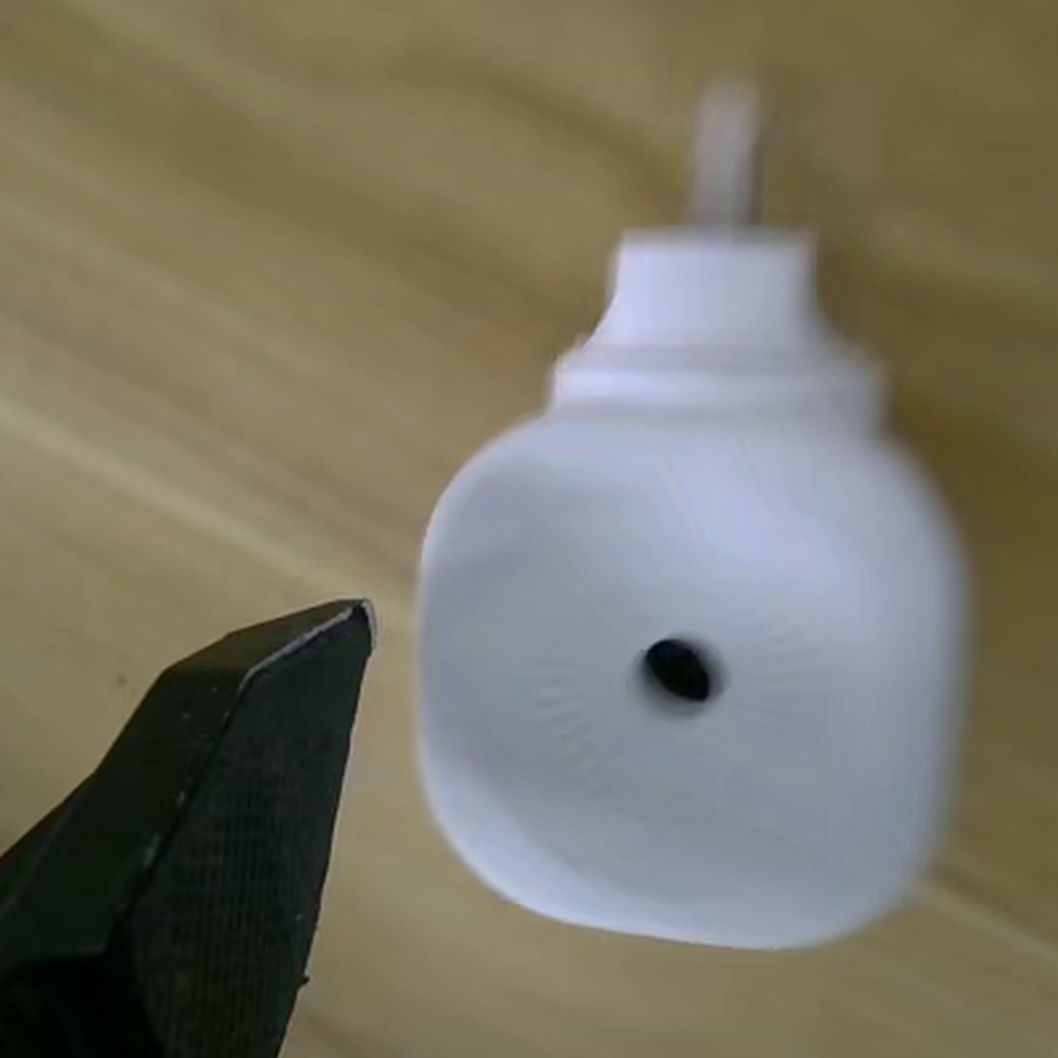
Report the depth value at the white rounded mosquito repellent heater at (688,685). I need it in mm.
93 millimetres
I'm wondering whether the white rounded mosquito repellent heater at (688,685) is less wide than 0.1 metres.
yes
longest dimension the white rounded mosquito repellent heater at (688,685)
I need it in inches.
2.8 inches
